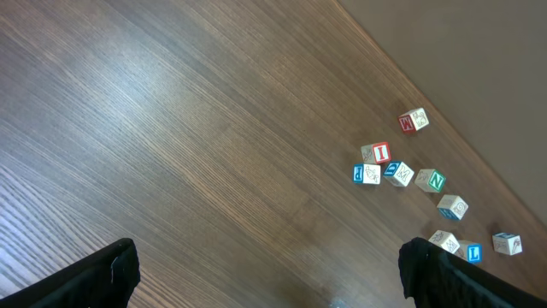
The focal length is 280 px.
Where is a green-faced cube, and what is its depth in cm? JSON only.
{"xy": [430, 180], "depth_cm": 46.0}
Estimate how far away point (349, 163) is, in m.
0.456
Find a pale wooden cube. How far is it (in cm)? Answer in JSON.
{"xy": [508, 244], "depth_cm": 49.7}
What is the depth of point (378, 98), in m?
0.481
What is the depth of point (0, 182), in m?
0.330
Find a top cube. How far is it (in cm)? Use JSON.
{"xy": [413, 120], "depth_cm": 45.9}
